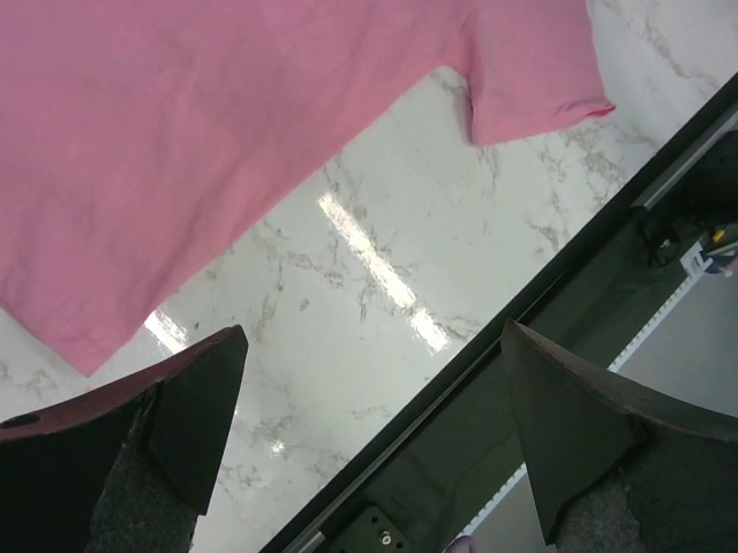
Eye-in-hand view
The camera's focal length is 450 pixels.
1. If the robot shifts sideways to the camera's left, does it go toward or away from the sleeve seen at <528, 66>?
away from
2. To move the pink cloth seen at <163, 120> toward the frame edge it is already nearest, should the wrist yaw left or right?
right
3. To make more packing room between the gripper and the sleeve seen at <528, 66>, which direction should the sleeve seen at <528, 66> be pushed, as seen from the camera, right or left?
right
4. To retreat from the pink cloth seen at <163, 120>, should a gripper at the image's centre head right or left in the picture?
right
